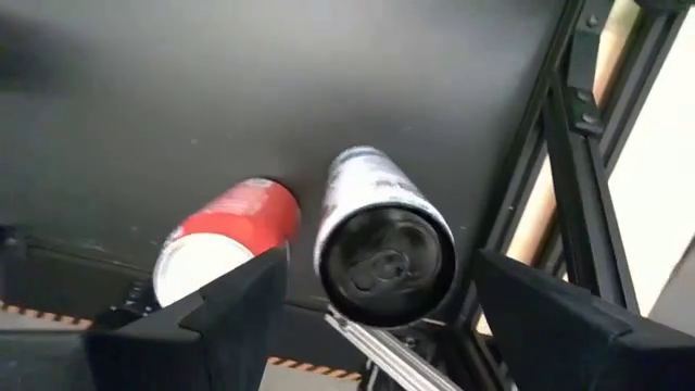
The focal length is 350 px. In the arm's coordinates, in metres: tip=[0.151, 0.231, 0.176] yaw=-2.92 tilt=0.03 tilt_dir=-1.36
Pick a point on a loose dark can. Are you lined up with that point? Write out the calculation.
Loose dark can: pixel (387, 250)
Spot straight below the gripper: (375, 223)
Offset right in the picture: about 0.004 m
Offset up in the picture: about -0.010 m
Picture right, in the arm's axes = (cos(yaw), sin(yaw)) = (cos(-2.92), sin(-2.92)) = (-0.976, -0.220)
Picture up, in the arm's axes = (-sin(yaw), cos(yaw)) = (0.220, -0.976)
Move = offset right * picture right + offset up * picture up = 0.004 * (-0.976, -0.220) + (-0.010) * (0.220, -0.976) = (-0.006, 0.009) m
New position = tip + move = (0.151, 0.231) + (-0.006, 0.009) = (0.145, 0.240) m
Length of the move = sqrt((-0.006)^2 + 0.009^2) = 0.011 m
Lined up (within 0.02 m)? 0.011 < 0.02, so yes
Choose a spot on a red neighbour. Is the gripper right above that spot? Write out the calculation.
Red neighbour: pixel (223, 244)
Spot straight below the gripper: (375, 223)
Offset right in the picture: about -0.071 m
Offset up in the picture: about -0.024 m
Picture right, in the arm's axes = (cos(yaw), sin(yaw)) = (cos(-2.92), sin(-2.92)) = (-0.976, -0.220)
Picture up, in the arm's axes = (-sin(yaw), cos(yaw)) = (0.220, -0.976)
Move = offset right * picture right + offset up * picture up = -0.071 * (-0.976, -0.220) + (-0.024) * (0.220, -0.976) = (0.064, 0.039) m
New position = tip + move = (0.151, 0.231) + (0.064, 0.039) = (0.215, 0.270) m
Length of the move = sqrt(0.064^2 + 0.039^2) = 0.075 m
Lined up (within 0.02 m)? 0.075 >= 0.02, so no
